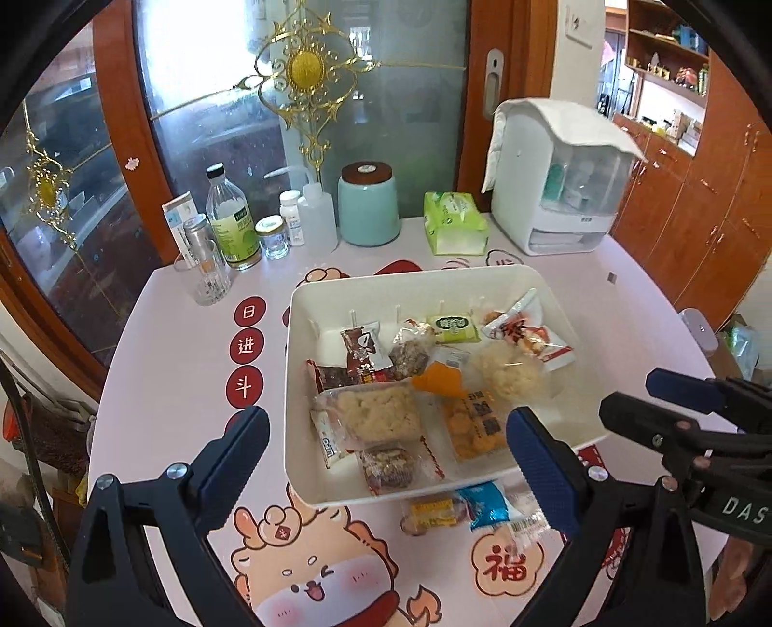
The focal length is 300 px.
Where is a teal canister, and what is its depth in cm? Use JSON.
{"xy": [369, 205], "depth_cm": 46.4}
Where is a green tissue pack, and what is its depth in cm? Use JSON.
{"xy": [456, 224], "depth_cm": 46.8}
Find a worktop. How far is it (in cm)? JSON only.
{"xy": [169, 347], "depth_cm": 39.2}
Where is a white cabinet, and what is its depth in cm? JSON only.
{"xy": [560, 178], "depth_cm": 41.7}
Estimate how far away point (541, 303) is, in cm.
34.7
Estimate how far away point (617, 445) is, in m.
0.28
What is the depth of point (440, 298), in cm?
38.6
